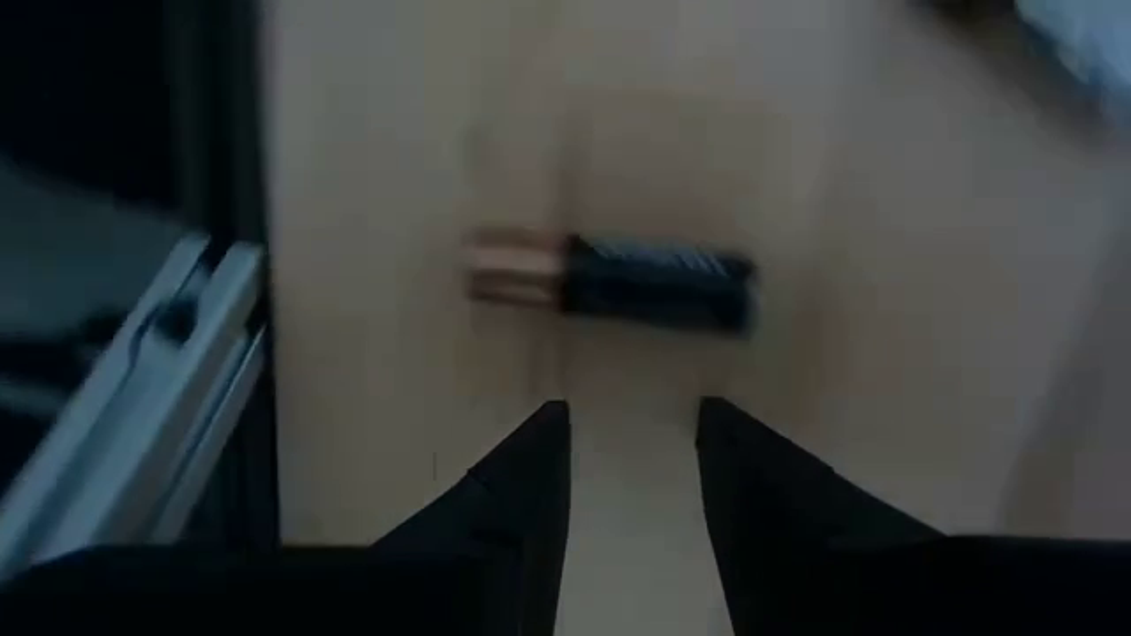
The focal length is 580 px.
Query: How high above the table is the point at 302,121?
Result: 0.0 cm
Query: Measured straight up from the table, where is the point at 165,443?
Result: 2.2 cm
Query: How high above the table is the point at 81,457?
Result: 3.0 cm
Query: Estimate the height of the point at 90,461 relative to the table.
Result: 2.9 cm
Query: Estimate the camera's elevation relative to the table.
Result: 10.4 cm
